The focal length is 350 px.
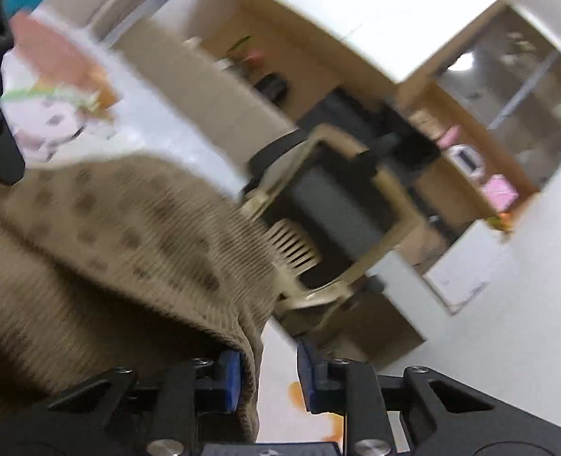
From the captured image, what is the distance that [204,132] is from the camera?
158.0cm

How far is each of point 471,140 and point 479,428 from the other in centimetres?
240.2

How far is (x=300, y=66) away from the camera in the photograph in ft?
6.894

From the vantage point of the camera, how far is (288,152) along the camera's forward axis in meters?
1.177

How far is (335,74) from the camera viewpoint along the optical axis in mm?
2048

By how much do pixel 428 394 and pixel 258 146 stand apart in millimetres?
1493

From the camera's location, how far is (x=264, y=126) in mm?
1520

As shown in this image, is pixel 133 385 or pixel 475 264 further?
pixel 475 264

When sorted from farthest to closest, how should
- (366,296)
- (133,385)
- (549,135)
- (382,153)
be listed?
1. (549,135)
2. (366,296)
3. (382,153)
4. (133,385)

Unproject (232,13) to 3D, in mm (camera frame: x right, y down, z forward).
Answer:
(-336, -1603, 2242)

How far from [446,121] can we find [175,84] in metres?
1.654

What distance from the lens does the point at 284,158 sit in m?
1.183

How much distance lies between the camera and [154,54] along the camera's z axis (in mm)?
1726

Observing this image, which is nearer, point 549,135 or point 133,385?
point 133,385

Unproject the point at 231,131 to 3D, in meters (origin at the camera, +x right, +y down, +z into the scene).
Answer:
(-0.219, -0.442, 1.551)

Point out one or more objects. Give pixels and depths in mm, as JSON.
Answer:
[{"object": "chair", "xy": [340, 209], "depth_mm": 1116}]

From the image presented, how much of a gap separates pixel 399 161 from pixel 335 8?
4.007 feet

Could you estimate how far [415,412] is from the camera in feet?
0.231
